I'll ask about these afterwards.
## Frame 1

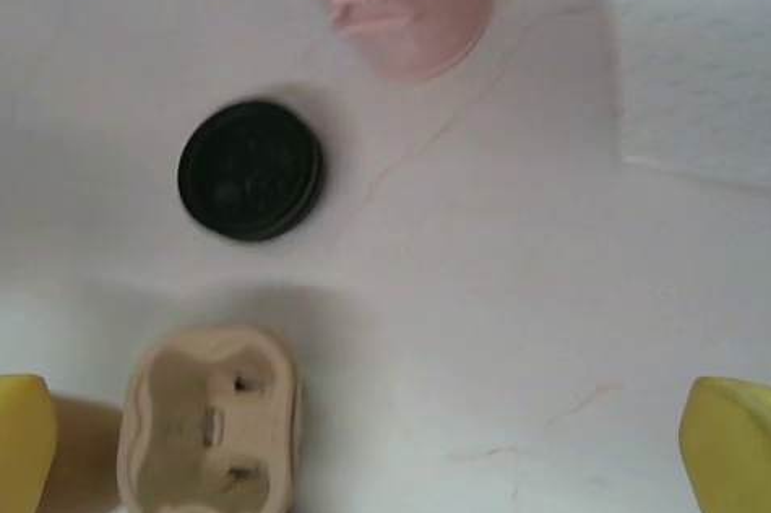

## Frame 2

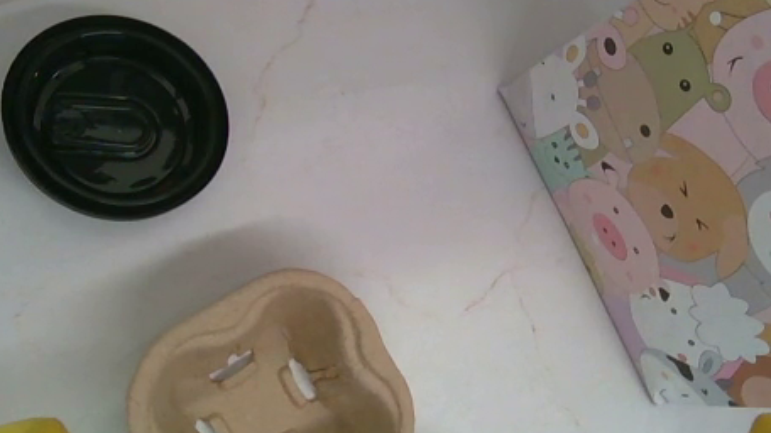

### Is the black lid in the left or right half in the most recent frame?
left

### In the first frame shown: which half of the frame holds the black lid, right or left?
left

